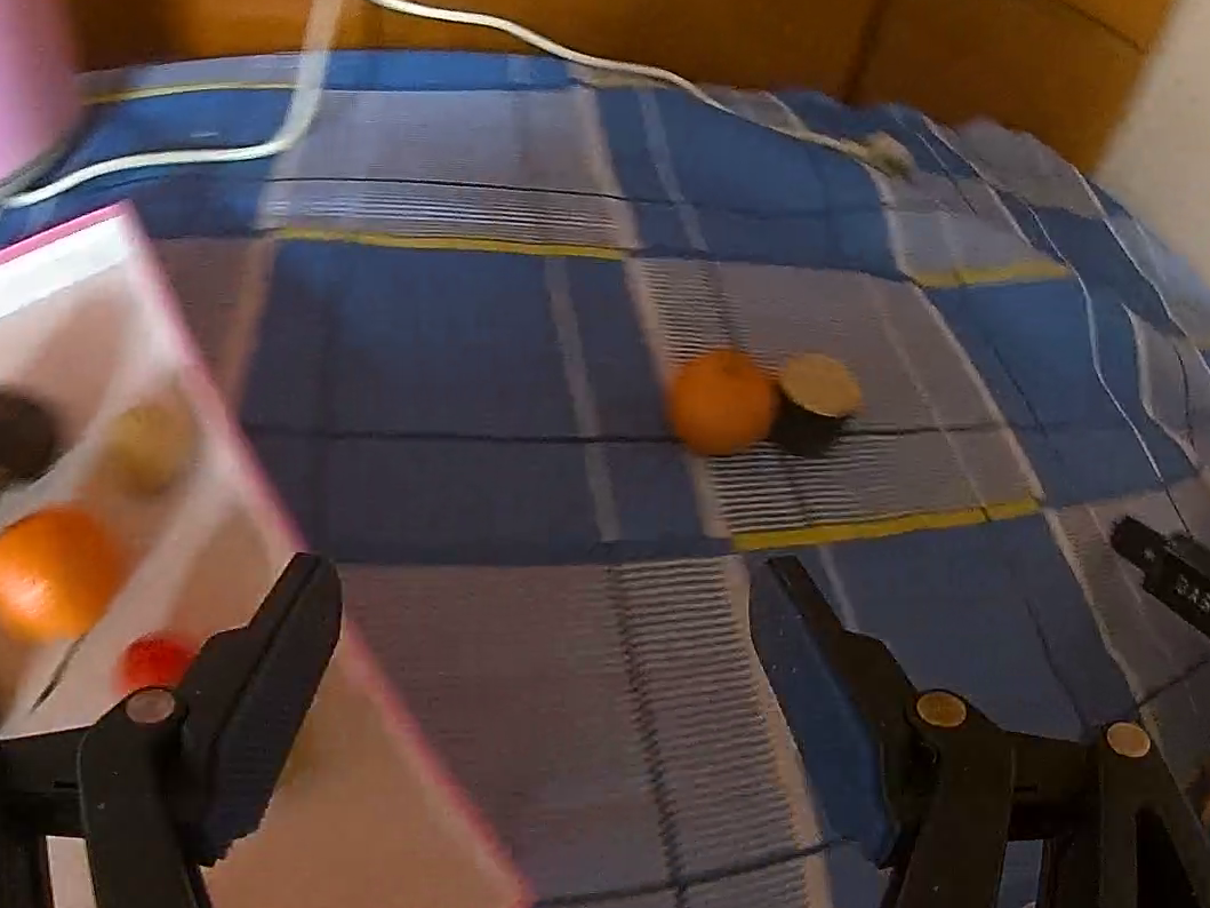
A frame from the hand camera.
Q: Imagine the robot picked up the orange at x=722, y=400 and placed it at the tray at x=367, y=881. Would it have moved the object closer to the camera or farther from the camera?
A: Closer
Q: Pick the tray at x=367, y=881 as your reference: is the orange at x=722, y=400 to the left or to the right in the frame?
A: Right
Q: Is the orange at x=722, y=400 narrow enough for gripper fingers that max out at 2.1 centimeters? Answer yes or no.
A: No
